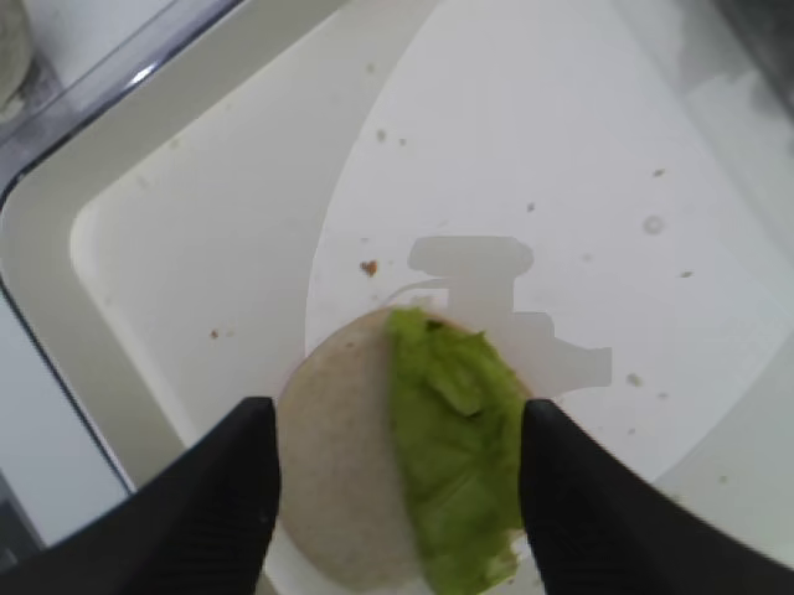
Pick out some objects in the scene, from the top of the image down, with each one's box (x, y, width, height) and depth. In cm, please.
- white tray: [0, 0, 794, 559], 19.7 cm
- green lettuce leaf: [388, 310, 137, 285], 18.9 cm
- round beige bread slice: [278, 310, 143, 283], 19.5 cm

